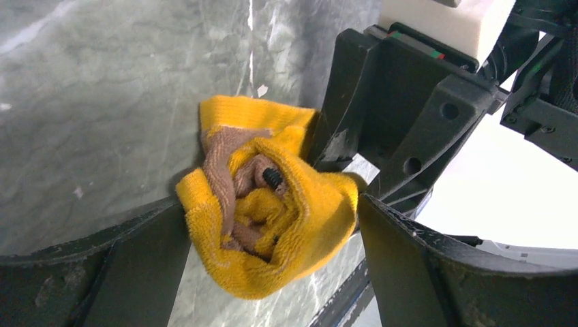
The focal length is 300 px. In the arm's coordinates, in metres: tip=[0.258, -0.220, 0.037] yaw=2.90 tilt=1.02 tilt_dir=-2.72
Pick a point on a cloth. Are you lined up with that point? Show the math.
Cloth: at (271, 210)
Going straight down, the gripper lands at: (228, 182)
Offset right in the picture: about -0.014 m (measured in the arm's xy plane; from this camera angle, the point appears right of the landing spot)
Offset up in the picture: about 0.003 m
Picture right, in the arm's axes = (cos(yaw), sin(yaw)) = (cos(2.90), sin(2.90)) = (-0.971, 0.239)
Picture up, in the arm's axes = (-sin(yaw), cos(yaw)) = (-0.239, -0.971)
Move = offset right * picture right + offset up * picture up = -0.014 * (-0.971, 0.239) + 0.003 * (-0.239, -0.971) = (0.013, -0.006) m
Goal = tip + move = (0.258, -0.220) + (0.013, -0.006) = (0.271, -0.226) m
Distance to move = sqrt(0.013^2 + (-0.006)^2) = 0.014 m
Lined up (within 0.02 m)? 0.014 < 0.02, so yes
